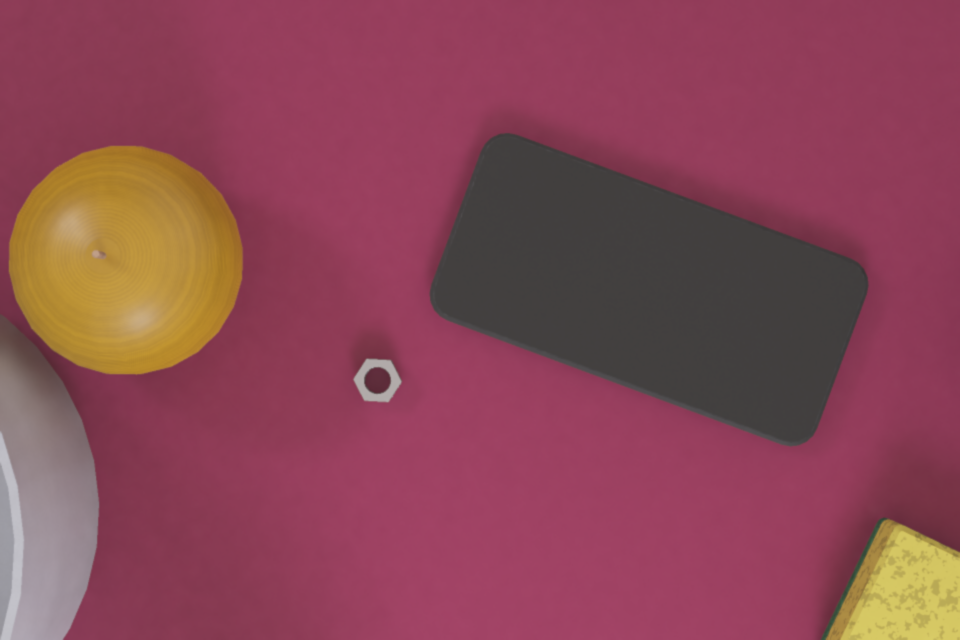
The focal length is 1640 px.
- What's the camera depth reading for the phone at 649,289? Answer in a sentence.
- The phone at 649,289 sits about 63.5 cm away.
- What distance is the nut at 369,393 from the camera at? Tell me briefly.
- Looks like 63.5 cm.
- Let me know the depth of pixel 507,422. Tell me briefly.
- Roughly 64.3 cm.
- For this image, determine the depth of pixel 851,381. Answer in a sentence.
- The depth is 64.2 cm.
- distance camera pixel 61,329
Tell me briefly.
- Estimated at 57.7 cm.
